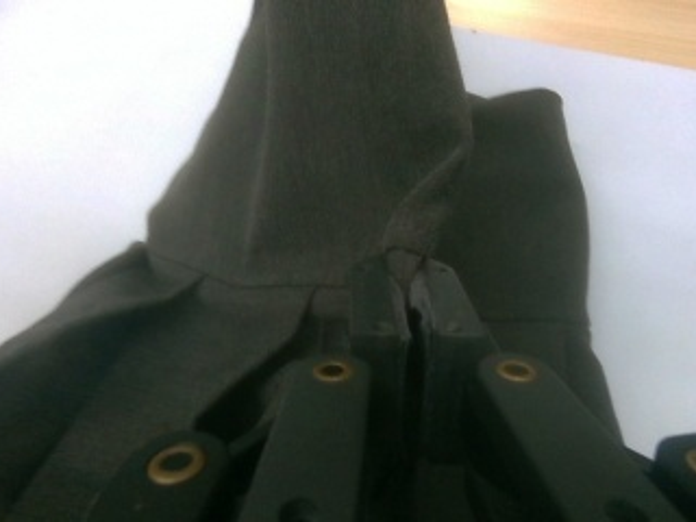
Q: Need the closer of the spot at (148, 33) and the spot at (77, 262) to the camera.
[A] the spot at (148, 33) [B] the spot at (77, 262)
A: B
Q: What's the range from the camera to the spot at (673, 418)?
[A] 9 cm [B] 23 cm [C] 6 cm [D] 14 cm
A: B
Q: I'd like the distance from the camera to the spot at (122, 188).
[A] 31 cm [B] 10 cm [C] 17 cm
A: A
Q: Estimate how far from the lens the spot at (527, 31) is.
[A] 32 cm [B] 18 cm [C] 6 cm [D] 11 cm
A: A
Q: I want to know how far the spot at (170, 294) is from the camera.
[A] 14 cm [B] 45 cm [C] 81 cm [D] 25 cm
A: D
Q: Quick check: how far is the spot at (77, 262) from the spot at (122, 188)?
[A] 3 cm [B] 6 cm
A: B
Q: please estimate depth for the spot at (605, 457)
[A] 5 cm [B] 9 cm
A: A
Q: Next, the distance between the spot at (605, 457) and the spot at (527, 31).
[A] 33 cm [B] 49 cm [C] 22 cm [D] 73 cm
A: A
